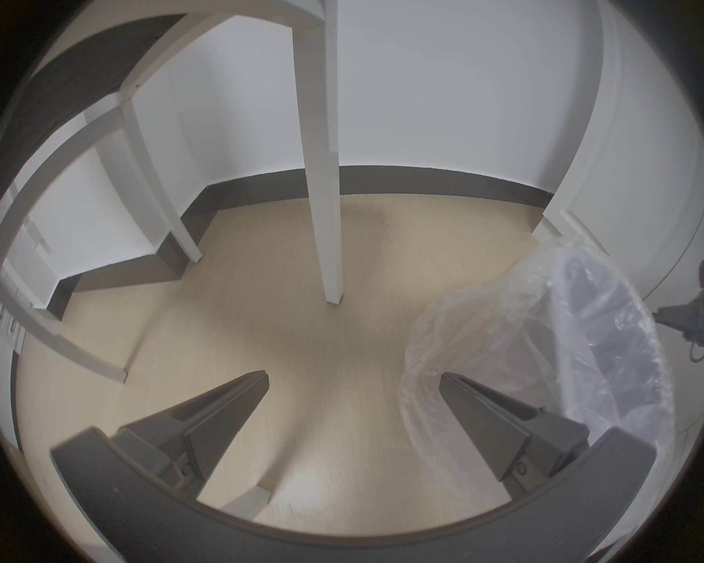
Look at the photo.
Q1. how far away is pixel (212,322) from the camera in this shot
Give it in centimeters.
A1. approximately 30.3 cm

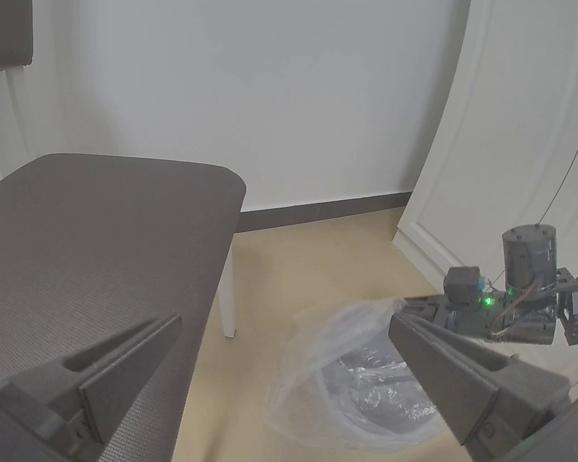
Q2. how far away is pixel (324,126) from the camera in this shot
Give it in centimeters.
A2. approximately 69.2 cm

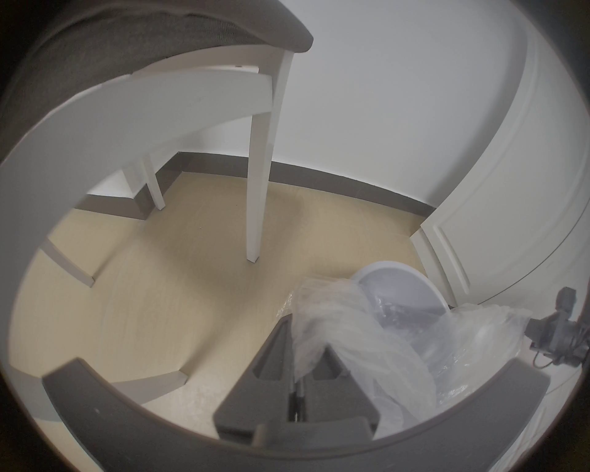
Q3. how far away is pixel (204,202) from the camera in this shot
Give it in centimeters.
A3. approximately 49.5 cm

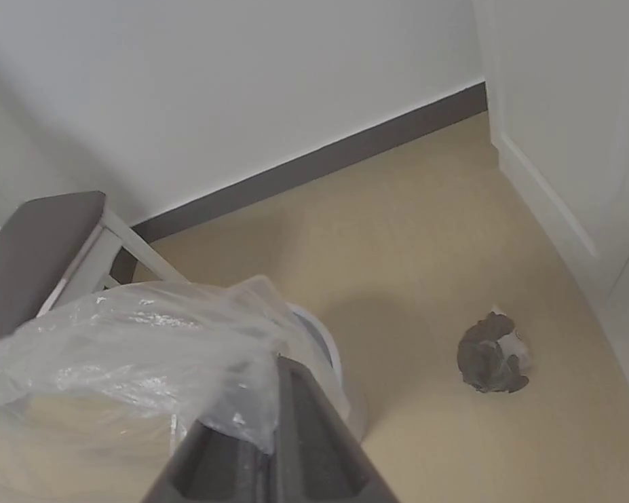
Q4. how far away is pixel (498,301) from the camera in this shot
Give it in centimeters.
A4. approximately 60.9 cm

